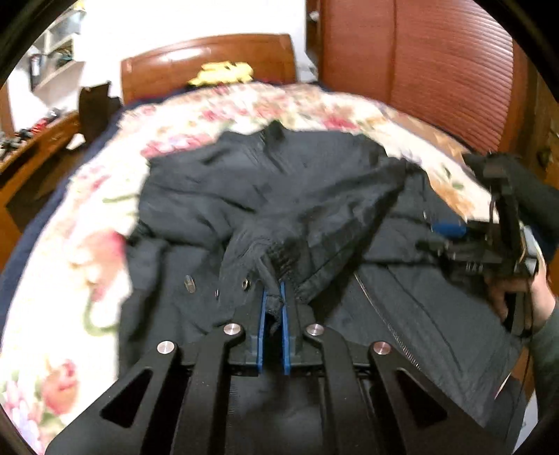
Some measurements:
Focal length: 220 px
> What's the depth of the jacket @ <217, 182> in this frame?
311 millimeters
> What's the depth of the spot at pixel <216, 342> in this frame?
69 millimeters
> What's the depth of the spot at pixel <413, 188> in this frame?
308 millimeters
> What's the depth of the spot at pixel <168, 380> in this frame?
51 millimeters
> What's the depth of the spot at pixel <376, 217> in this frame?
248 millimeters
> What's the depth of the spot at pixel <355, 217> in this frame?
231 millimeters
